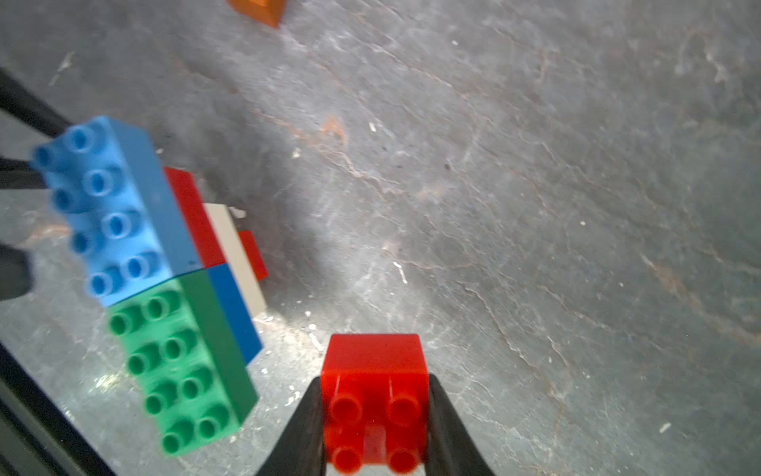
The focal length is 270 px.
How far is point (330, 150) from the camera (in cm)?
17.6
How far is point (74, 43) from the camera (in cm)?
17.6
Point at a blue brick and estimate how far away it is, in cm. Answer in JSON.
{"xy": [99, 166], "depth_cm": 10.2}
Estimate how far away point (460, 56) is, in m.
0.171
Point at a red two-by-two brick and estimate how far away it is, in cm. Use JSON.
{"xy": [373, 377], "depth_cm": 7.8}
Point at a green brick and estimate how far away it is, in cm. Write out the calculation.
Location: (170, 326)
Endpoints: (152, 287), (217, 439)
Size in the image = √((217 - 152)² + (439 - 287)²) = 165 px
Physical size ≈ 6.1 cm
Distance = focal length · physical size / size in the image = 270 · 6.1 / 165 = 10.0 cm
